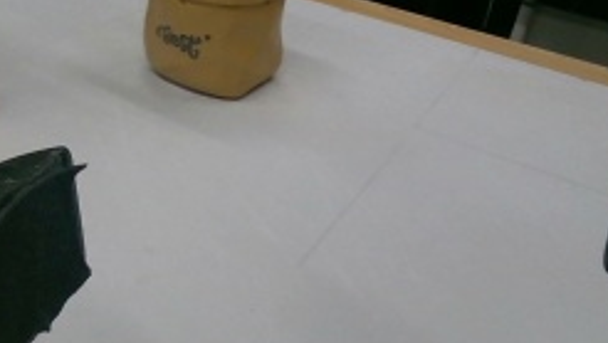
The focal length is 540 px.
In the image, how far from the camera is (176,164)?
25.9 cm

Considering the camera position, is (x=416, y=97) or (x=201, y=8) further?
(x=416, y=97)

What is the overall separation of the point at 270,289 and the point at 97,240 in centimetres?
7.3

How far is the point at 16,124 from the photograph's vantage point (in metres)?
0.27

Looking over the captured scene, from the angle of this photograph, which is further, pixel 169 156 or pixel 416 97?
pixel 416 97

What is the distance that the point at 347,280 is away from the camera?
211 millimetres

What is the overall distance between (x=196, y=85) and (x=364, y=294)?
166 mm

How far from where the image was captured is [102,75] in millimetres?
323

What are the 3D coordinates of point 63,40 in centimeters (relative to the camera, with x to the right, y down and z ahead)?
(-16.4, -8.9, 35.8)

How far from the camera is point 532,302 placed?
210 mm

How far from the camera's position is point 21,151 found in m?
0.26

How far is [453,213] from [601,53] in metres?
1.55

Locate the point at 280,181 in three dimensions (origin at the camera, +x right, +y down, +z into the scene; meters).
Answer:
(-0.011, 0.005, 0.257)

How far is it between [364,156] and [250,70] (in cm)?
8.5

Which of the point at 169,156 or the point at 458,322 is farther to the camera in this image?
the point at 169,156

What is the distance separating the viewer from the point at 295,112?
0.31 meters

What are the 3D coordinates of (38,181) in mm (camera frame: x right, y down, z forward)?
(-37, 1, 74)

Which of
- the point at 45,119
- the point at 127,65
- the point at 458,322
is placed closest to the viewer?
the point at 458,322

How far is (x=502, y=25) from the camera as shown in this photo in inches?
64.54

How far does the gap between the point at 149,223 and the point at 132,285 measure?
3.4 centimetres

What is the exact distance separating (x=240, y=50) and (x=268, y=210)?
106mm

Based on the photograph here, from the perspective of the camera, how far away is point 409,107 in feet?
1.08

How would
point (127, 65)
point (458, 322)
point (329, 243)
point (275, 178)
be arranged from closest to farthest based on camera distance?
1. point (458, 322)
2. point (329, 243)
3. point (275, 178)
4. point (127, 65)
